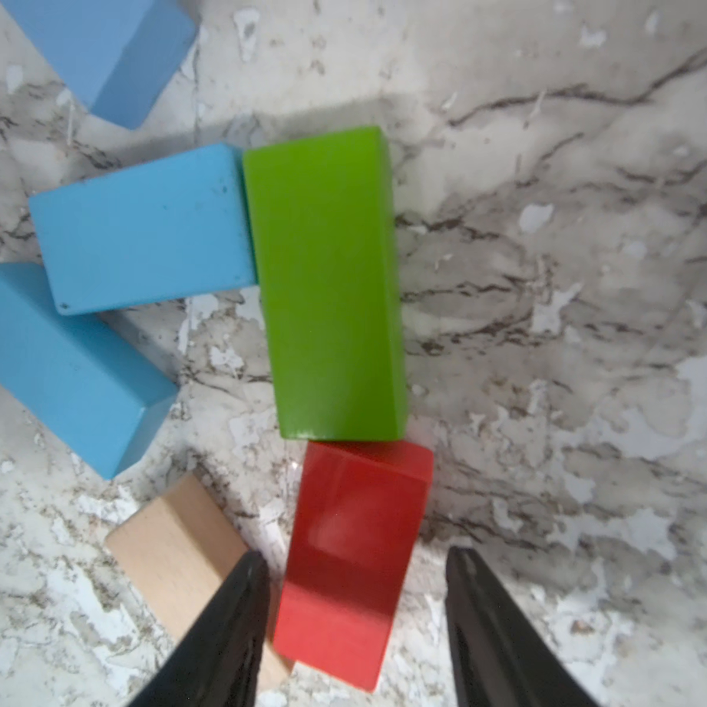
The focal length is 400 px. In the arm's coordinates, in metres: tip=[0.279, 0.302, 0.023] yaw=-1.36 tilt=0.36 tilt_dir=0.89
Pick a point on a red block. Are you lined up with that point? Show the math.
Red block: pixel (356, 508)
Going straight down, the gripper lands at: (351, 577)
Offset right in the image ~ 0.002 m
Offset up in the image ~ 0.018 m
Image right, in the arm's axes = (cos(yaw), sin(yaw)) = (cos(-1.36), sin(-1.36)) = (0.209, -0.978)
Image up, in the arm's axes = (-sin(yaw), cos(yaw)) = (0.978, 0.209)
Move = offset right * image right + offset up * image up = 0.002 * (0.209, -0.978) + 0.018 * (0.978, 0.209) = (0.018, 0.002) m
New position = tip + move = (0.279, 0.302) + (0.018, 0.002) = (0.297, 0.304) m
Distance to move = sqrt(0.018**2 + 0.002**2) = 0.018 m
Lined up (within 0.02 m)? 0.018 < 0.02, so yes
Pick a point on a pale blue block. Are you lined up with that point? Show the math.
Pale blue block: pixel (111, 48)
Going straight down, the gripper lands at: (351, 577)
Offset right in the image ~ -0.053 m
Offset up in the image ~ 0.111 m
Image right, in the arm's axes = (cos(yaw), sin(yaw)) = (cos(-1.36), sin(-1.36)) = (0.209, -0.978)
Image up, in the arm's axes = (-sin(yaw), cos(yaw)) = (0.978, 0.209)
Move = offset right * image right + offset up * image up = -0.053 * (0.209, -0.978) + 0.111 * (0.978, 0.209) = (0.097, 0.075) m
New position = tip + move = (0.279, 0.302) + (0.097, 0.075) = (0.376, 0.377) m
Distance to move = sqrt(0.097**2 + 0.075**2) = 0.123 m
Lined up (within 0.02 m)? 0.123 >= 0.02, so no
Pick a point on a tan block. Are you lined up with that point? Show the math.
Tan block: pixel (173, 546)
Going straight down, the gripper lands at: (351, 577)
Offset right in the image ~ -0.051 m
Offset up in the image ~ -0.002 m
Image right, in the arm's axes = (cos(yaw), sin(yaw)) = (cos(-1.36), sin(-1.36)) = (0.209, -0.978)
Image up, in the arm's axes = (-sin(yaw), cos(yaw)) = (0.978, 0.209)
Move = offset right * image right + offset up * image up = -0.051 * (0.209, -0.978) + (-0.002) * (0.978, 0.209) = (-0.013, 0.049) m
New position = tip + move = (0.279, 0.302) + (-0.013, 0.049) = (0.266, 0.351) m
Distance to move = sqrt((-0.013)**2 + 0.049**2) = 0.051 m
Lined up (within 0.02 m)? 0.051 >= 0.02, so no
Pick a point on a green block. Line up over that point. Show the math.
Green block: pixel (326, 281)
Going straight down, the gripper lands at: (351, 577)
Offset right in the image ~ -0.005 m
Offset up in the image ~ 0.066 m
Image right, in the arm's axes = (cos(yaw), sin(yaw)) = (cos(-1.36), sin(-1.36)) = (0.209, -0.978)
Image up, in the arm's axes = (-sin(yaw), cos(yaw)) = (0.978, 0.209)
Move = offset right * image right + offset up * image up = -0.005 * (0.209, -0.978) + 0.066 * (0.978, 0.209) = (0.064, 0.019) m
New position = tip + move = (0.279, 0.302) + (0.064, 0.019) = (0.343, 0.321) m
Distance to move = sqrt(0.064**2 + 0.019**2) = 0.067 m
Lined up before moving (within 0.02 m)? 0.067 >= 0.02, so no
